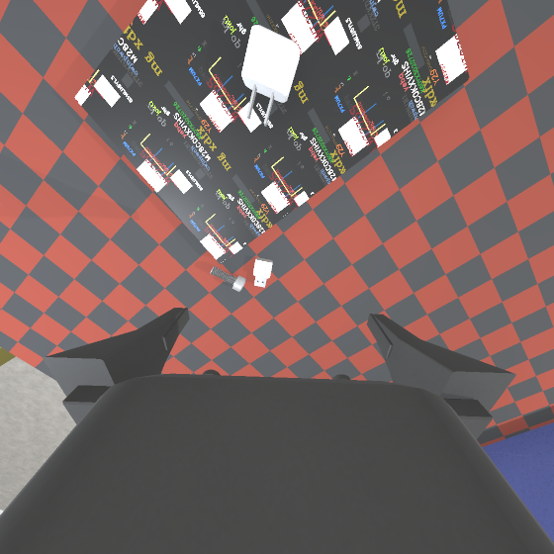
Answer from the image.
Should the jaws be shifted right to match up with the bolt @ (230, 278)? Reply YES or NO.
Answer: NO
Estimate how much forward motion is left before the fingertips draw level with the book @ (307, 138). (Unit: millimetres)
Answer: I'd say 97 millimetres.
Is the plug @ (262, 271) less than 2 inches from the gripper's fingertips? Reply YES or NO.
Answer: NO
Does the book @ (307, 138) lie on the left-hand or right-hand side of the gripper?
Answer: It's right for the book @ (307, 138).
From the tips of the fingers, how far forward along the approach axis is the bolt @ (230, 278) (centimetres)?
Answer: 9.8 centimetres from the fingertips.
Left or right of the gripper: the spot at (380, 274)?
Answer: Right.
